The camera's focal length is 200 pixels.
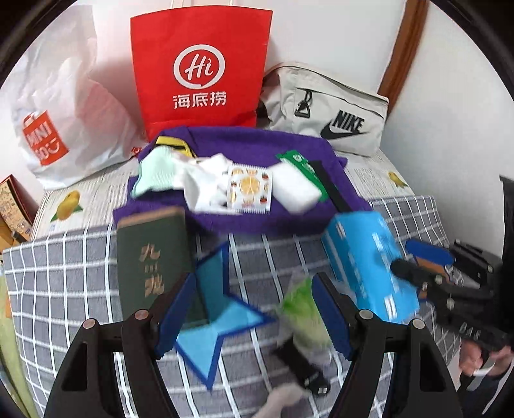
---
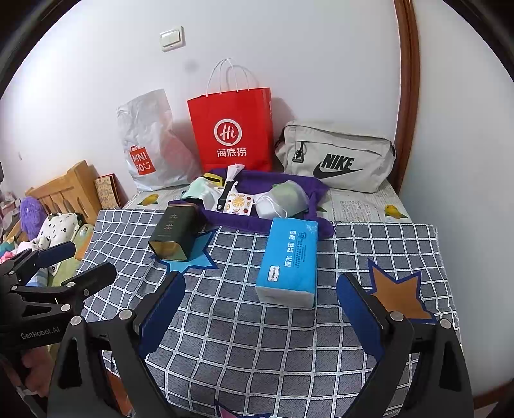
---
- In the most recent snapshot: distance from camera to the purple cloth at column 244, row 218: 42.5 centimetres
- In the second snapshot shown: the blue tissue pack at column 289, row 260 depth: 30.1 centimetres
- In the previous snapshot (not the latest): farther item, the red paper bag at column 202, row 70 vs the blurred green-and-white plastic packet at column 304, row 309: the red paper bag
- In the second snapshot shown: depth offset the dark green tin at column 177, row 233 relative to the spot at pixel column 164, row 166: -17.5 centimetres
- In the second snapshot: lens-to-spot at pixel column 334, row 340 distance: 23.4 centimetres
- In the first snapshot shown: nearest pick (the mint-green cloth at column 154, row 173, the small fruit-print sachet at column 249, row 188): the mint-green cloth
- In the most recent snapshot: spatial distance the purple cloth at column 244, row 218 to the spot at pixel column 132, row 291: 29.1 centimetres
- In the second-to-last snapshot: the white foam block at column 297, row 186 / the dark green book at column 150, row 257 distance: 21.3 centimetres
